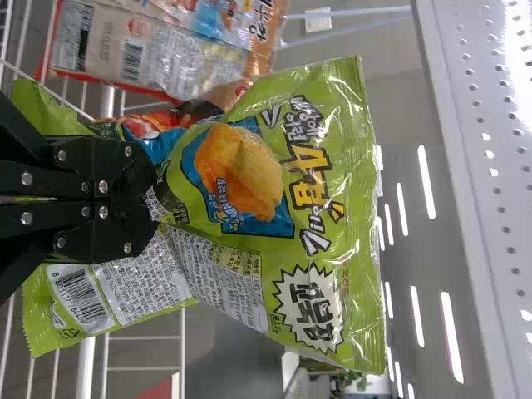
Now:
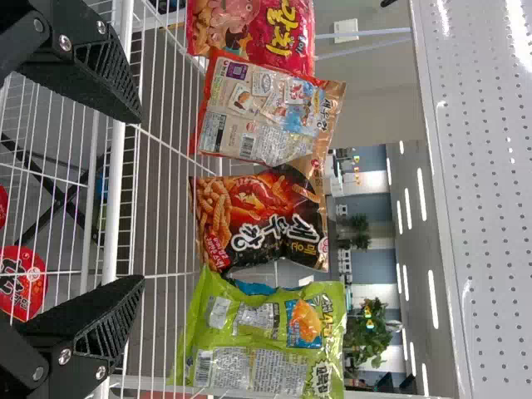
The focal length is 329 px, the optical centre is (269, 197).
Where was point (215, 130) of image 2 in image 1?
[77, 33]
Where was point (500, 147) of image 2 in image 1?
out of view
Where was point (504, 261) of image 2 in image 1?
out of view
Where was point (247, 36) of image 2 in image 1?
out of view
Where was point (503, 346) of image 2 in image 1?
out of view
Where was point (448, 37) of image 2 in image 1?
out of view
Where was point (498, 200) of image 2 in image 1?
out of view
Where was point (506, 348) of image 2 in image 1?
out of view
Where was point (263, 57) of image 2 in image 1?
out of view
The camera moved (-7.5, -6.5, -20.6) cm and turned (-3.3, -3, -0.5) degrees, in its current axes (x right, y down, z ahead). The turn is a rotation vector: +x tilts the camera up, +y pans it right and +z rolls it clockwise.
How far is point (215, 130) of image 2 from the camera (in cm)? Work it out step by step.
Match in image 1: (77, 33)
Lens distortion: small
Corrected for the turn = (77, 33) rotated by (3.3, 3, 0.5) degrees = (95, 12)
Shift in x = 95 − 215 = -120 px
Pixels from centre = 95 − 269 = -174 px
Depth = (focal length × move right − pixels from centre × move ahead) / shift = (329 × (-7.5) − (-174) × (-20.6)) / (-120) = (-2467.5 − 3584.4) / (-120) = -6051.9 / (-120) = 50.4 cm
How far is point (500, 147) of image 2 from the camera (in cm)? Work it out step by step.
Match in image 1: out of view, so can't triangulate
Estimated depth ≈ 46.7 cm
